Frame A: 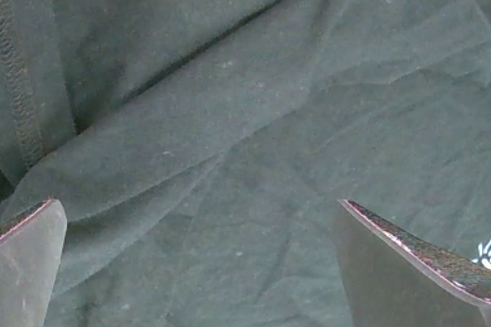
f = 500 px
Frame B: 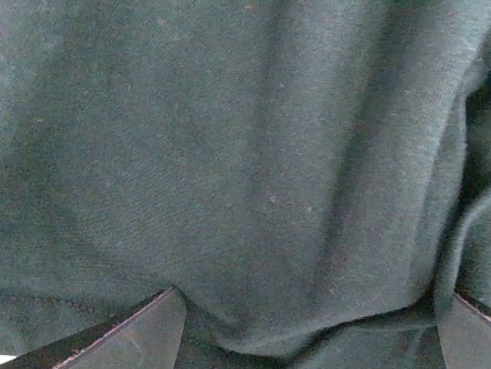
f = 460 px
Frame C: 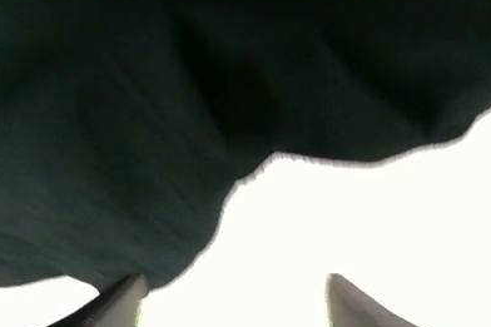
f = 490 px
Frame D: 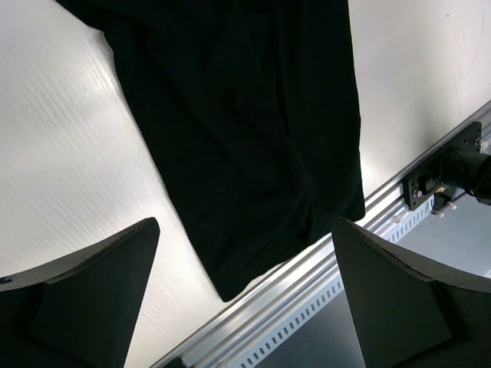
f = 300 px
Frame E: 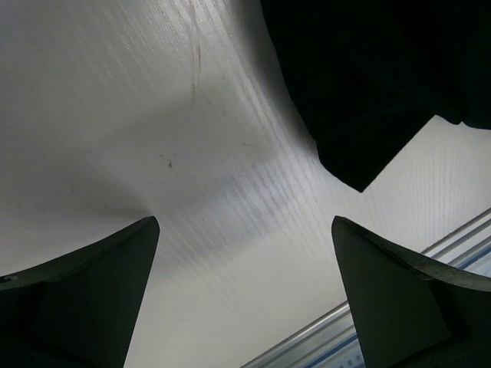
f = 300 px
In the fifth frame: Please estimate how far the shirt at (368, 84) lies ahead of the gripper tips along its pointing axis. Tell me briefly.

0.046 meters in the pointing direction.

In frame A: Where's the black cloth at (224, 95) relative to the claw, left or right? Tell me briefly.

Right, no doubt.

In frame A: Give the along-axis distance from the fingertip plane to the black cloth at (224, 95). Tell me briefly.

0.061 meters ahead.

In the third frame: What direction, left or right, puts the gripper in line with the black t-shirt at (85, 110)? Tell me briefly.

Left, I think.

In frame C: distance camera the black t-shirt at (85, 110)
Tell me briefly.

It's roughly 0.142 meters from the lens.

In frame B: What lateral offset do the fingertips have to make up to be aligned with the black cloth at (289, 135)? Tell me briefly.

Just about 0.005 meters left.

